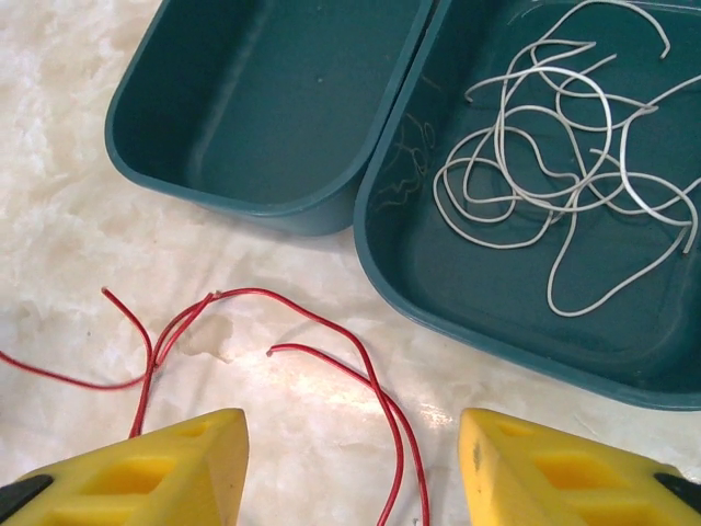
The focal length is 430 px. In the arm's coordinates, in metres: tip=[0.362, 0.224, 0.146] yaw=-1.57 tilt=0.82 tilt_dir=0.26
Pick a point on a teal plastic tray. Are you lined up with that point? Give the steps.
Teal plastic tray: at (252, 104)
Spot straight below the gripper: (424, 423)
Error right in the picture ~ -0.105 m
Error up in the picture ~ 0.209 m
Picture right, in the arm's axes = (cos(yaw), sin(yaw)) = (cos(-1.57), sin(-1.57)) = (0.001, -1.000)
Picture up, in the arm's axes = (-sin(yaw), cos(yaw)) = (1.000, 0.001)
Move = error right * picture right + error up * picture up = -0.105 * (0.001, -1.000) + 0.209 * (1.000, 0.001) = (0.209, 0.105) m
Target = tip + move = (0.362, 0.224) + (0.209, 0.105) = (0.571, 0.329) m
Length of the move = sqrt(0.209**2 + 0.105**2) = 0.234 m
Lined up (within 0.02 m)? 0.234 >= 0.02, so no
